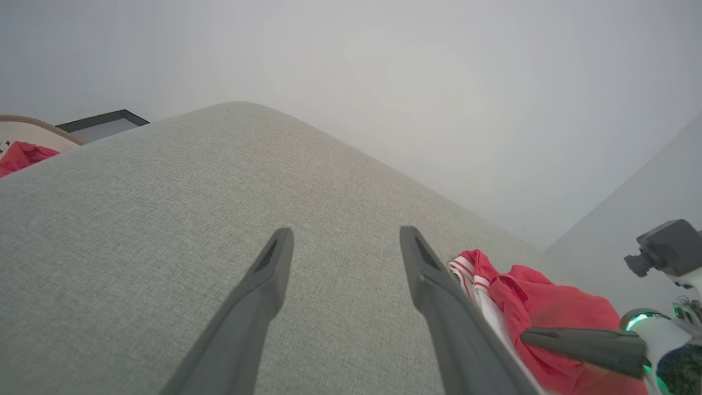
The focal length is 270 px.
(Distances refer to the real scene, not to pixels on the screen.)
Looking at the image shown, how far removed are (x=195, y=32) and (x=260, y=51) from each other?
190mm

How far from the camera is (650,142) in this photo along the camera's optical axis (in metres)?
0.605

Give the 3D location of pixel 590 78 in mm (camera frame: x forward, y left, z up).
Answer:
(568, -525, 288)

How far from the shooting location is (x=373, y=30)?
1.995 ft

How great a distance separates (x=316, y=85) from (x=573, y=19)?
0.575m

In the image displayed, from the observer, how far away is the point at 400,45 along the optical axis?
0.613 meters

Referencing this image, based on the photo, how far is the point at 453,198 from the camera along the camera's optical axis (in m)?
0.773

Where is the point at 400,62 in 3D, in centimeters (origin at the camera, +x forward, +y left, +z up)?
(63.0, -11.4, 34.6)

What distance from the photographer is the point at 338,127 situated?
74.0cm

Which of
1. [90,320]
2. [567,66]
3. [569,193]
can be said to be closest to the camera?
[90,320]

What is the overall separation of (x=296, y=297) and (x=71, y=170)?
228 mm

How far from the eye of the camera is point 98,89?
2.441 ft

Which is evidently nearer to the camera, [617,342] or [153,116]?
[617,342]

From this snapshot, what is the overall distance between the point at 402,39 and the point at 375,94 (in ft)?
0.434

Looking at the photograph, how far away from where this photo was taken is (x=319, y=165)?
14.93 inches

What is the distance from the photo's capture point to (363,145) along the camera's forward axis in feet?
2.456

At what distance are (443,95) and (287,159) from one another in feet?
1.543

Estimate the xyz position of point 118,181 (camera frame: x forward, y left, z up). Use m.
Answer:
(0.231, 0.205, 0.024)

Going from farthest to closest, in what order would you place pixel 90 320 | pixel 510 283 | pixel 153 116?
1. pixel 153 116
2. pixel 510 283
3. pixel 90 320

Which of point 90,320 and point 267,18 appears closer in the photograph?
point 90,320

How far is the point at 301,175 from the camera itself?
0.339 meters

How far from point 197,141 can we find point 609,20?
794 millimetres

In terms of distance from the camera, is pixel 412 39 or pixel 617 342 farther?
pixel 412 39
